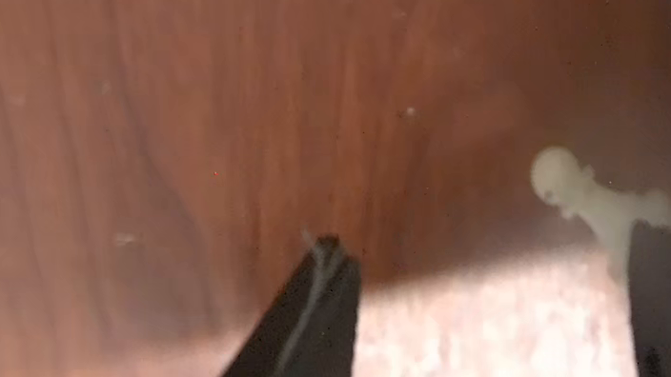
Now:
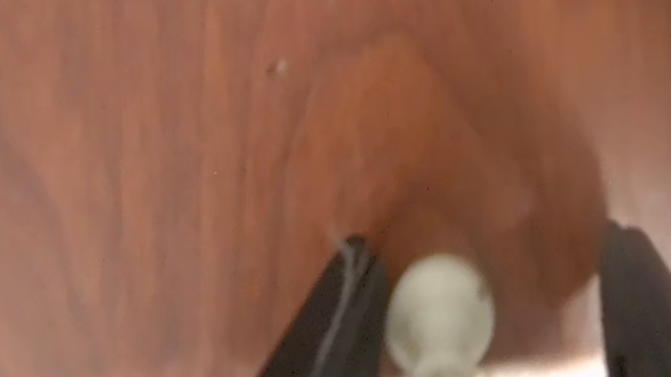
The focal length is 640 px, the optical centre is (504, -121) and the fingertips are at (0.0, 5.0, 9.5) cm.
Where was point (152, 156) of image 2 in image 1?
[289, 188]
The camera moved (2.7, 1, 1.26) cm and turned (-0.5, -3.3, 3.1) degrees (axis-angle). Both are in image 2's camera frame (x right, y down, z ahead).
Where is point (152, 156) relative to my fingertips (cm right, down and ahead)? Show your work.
Match in image 1: (289, 188)
Lens distortion: small
Without the rotation = (289, 188) rotated by (0.5, 3.3, -3.1) degrees = (346, 186)
Parallax in x = 346 - 152 = 194 px
Pixels from centre = 346 - 504 = -158 px
Depth = (focal length · move right - pixels from centre · move ahead) / parallax = (640 · 2.7 - (-158) · 1.26) / 194 = (1728 - (-199.08)) / 194 = 1927.08 / 194 = 9.9 cm
Right of the camera ≈ -5.5 cm
Down from the camera ≈ 4.0 cm
Offset = (right, down, depth) - fingertips = (-5.5, 4.0, 9.9) - (0.0, 5.0, 9.5) = (-5.5, -1.0, 0.4) cm
Would closing now pinch that exact spot? no
